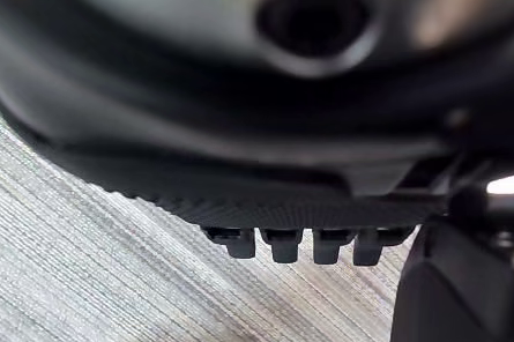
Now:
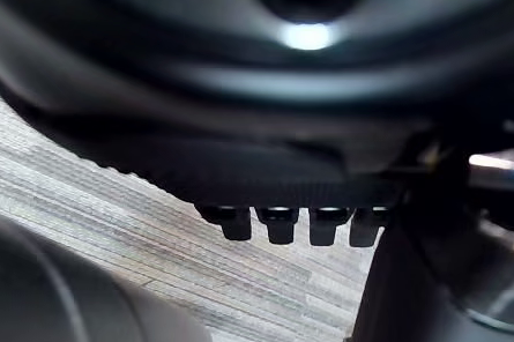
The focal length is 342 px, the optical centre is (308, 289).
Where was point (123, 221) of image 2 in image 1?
[220, 294]
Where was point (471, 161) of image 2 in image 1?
moved
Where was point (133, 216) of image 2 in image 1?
[233, 292]
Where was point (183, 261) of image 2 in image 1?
out of view
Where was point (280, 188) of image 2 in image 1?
on the gripper
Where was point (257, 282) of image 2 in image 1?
out of view
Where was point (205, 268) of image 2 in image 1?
out of view
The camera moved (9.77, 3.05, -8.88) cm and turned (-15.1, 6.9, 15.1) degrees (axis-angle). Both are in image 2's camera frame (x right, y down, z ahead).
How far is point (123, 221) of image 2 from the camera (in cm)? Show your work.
Same point in image 1: (220, 294)
Lens distortion: small
Without the rotation = (220, 294) rotated by (15.1, -6.9, -15.1) degrees = (165, 232)
Parallax in x = 165 - 123 = 42 px
Pixels from centre = 165 - 308 = -143 px
Depth = (focal length × move right - pixels from centre × move ahead) / parallax = (342 × 9.77 - (-143) × (-8.88)) / 42 = (3341.34 - 1269.84) / 42 = 2071.5 / 42 = 49.3 cm
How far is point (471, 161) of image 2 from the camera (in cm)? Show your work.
Same point in image 1: it moved, so can't triangulate
Depth by eye ≈ 5.1 cm
